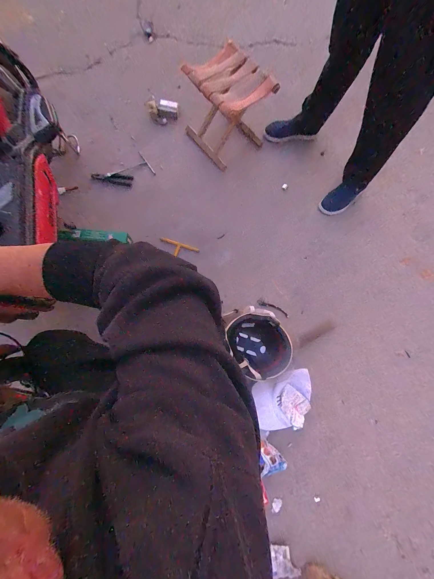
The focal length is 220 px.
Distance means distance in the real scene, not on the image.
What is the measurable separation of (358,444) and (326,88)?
4.724 ft

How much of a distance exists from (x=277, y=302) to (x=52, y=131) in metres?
0.974

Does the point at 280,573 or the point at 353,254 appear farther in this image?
the point at 353,254

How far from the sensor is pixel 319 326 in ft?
2.915

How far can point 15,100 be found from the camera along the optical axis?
0.695 metres

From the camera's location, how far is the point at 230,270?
3.126ft

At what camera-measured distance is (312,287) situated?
37.26 inches

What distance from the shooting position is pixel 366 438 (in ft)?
2.665

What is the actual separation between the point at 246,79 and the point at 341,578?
1.801m

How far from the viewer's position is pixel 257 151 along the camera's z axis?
46.56 inches

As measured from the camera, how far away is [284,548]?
71.1 centimetres

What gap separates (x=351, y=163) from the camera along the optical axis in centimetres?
93.0

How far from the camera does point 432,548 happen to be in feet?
2.412

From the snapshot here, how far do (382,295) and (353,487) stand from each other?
0.726 m

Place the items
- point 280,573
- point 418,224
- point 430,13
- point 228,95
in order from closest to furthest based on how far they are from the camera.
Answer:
1. point 430,13
2. point 280,573
3. point 228,95
4. point 418,224

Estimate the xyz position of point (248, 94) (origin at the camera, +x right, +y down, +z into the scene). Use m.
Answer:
(0.132, -0.816, 0.919)

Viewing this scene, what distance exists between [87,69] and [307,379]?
1.575 meters

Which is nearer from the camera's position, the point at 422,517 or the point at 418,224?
the point at 422,517

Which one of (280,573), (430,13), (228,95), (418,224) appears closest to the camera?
(430,13)

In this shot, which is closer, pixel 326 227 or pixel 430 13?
pixel 430 13

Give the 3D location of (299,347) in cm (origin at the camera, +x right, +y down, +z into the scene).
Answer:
(31.7, 22.4, 84.8)

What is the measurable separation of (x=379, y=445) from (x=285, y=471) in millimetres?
363

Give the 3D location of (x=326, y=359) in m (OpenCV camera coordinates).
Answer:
(0.427, 0.274, 0.854)
